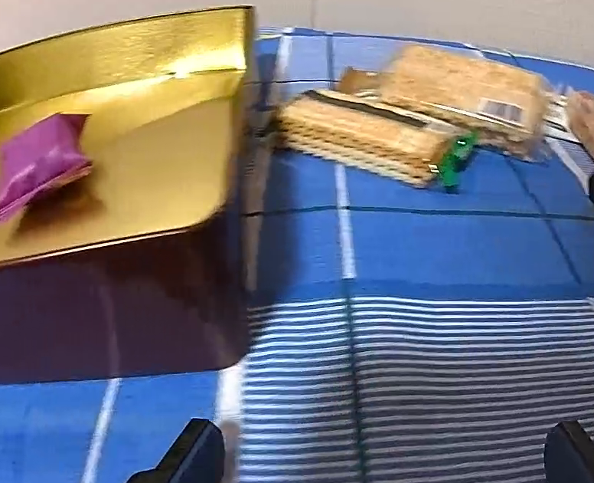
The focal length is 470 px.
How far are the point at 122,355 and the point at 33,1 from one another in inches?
18.66

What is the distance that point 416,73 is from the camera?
256mm

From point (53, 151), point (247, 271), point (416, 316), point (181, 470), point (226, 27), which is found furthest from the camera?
point (226, 27)

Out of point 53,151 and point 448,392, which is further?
point 53,151

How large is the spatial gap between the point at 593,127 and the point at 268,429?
0.817 feet

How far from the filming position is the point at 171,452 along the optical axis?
0.09 m

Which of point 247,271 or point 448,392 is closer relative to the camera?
point 448,392

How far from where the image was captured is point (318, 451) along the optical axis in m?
0.11

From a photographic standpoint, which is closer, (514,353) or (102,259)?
(102,259)

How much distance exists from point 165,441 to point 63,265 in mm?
52

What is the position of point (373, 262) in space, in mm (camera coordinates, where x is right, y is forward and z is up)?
(27, 166, -7)

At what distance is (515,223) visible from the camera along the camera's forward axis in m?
0.18

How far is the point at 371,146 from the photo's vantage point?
212mm

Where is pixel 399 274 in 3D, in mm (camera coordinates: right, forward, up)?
(36, 161, -11)

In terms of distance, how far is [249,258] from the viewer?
16.9cm

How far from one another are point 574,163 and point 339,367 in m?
0.19

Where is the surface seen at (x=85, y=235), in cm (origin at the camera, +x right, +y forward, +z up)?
(-9.1, 18.8, 0.4)

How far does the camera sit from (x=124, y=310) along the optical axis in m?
0.11

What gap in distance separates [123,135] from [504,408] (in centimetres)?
24.0

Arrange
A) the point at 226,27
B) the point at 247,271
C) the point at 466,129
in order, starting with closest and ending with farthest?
the point at 247,271
the point at 466,129
the point at 226,27

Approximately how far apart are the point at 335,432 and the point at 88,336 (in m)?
0.07

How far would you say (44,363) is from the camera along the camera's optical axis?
0.12m

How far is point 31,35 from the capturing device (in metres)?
0.43
